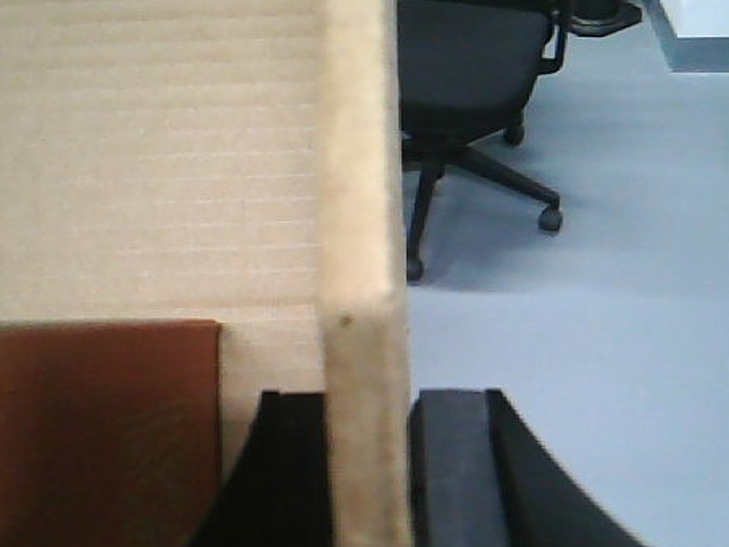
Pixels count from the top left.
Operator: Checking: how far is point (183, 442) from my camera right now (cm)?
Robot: Relative to the camera, point (183, 442) sits at a depth of 23 cm.
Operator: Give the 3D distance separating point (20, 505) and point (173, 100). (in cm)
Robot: The Euclidean distance from point (20, 505) to point (173, 100) measures 17 cm.
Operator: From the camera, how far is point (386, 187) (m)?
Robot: Along the camera's viewing axis, point (386, 187) is 0.08 m out.
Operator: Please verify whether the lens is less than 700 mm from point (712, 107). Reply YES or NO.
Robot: NO
